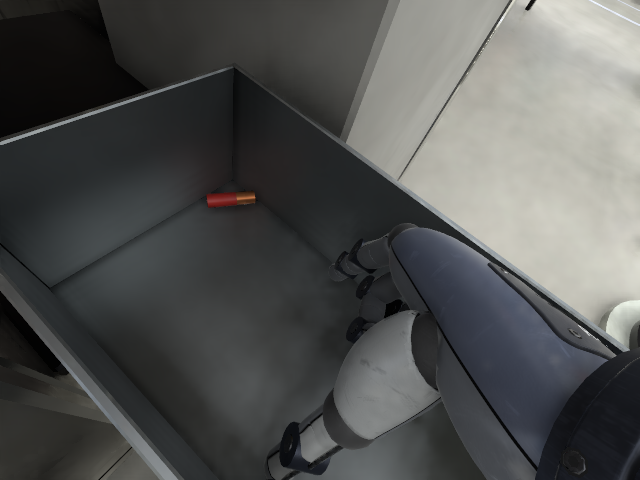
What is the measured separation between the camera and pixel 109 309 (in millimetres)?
207

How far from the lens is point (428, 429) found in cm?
21.4

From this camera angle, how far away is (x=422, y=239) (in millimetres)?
120

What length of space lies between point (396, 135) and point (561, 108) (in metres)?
1.468

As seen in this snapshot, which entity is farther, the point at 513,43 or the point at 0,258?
the point at 513,43

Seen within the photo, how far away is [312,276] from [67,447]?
0.638ft

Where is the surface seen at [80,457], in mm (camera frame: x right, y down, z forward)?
(-176, 160, 229)

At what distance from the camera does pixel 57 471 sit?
0.211m

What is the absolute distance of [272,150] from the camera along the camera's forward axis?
0.762 ft

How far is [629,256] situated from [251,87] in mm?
1152

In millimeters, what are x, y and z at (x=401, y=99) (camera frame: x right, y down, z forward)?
(69, -118, 262)

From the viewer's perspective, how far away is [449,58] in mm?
299

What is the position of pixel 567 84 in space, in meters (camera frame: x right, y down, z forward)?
(1.211, -0.761, 1.525)

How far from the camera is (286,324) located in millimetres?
230

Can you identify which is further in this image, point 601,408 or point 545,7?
point 545,7

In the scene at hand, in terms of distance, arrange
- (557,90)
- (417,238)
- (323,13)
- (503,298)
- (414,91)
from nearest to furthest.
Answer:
1. (503,298)
2. (417,238)
3. (323,13)
4. (414,91)
5. (557,90)

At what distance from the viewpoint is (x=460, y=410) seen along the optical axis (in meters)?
0.074

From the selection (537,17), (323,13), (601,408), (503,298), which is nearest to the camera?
(601,408)

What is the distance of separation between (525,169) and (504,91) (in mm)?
503

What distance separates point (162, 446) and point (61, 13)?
52.1 cm

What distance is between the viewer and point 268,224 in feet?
0.903

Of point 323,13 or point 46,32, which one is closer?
point 323,13

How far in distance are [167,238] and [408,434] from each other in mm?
225
